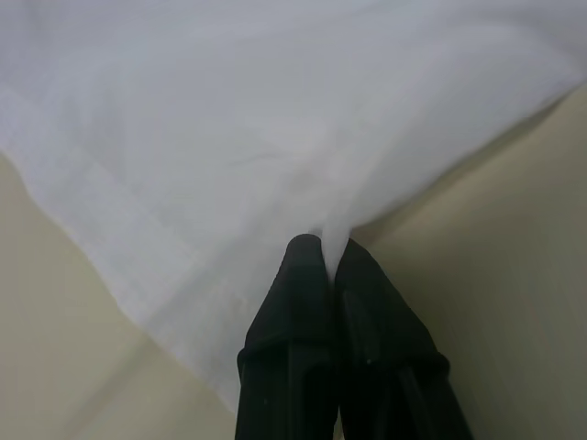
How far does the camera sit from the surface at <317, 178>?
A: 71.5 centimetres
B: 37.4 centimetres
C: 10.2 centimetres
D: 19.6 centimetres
C
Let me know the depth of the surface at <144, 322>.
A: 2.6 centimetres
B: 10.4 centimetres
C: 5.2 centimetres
B
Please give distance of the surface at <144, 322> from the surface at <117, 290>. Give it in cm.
1.2 centimetres
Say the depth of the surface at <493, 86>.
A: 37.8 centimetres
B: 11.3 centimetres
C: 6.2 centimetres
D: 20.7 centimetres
B
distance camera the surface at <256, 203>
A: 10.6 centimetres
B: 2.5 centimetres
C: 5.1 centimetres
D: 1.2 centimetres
A
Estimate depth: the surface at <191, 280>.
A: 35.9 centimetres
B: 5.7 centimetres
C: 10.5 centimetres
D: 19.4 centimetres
C
